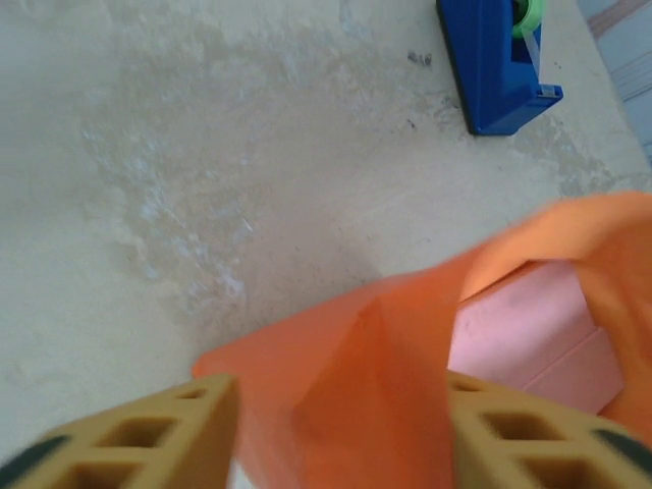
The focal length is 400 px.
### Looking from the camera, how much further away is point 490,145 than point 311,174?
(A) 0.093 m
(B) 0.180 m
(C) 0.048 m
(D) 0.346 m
(A)

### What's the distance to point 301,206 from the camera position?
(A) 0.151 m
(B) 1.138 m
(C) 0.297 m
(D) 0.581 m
(C)

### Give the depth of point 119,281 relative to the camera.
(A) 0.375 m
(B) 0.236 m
(B)

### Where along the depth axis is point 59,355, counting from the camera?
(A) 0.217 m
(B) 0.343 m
(A)

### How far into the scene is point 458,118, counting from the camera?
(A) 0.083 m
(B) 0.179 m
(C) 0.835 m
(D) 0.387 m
(D)

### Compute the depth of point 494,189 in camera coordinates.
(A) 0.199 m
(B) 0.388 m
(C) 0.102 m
(B)

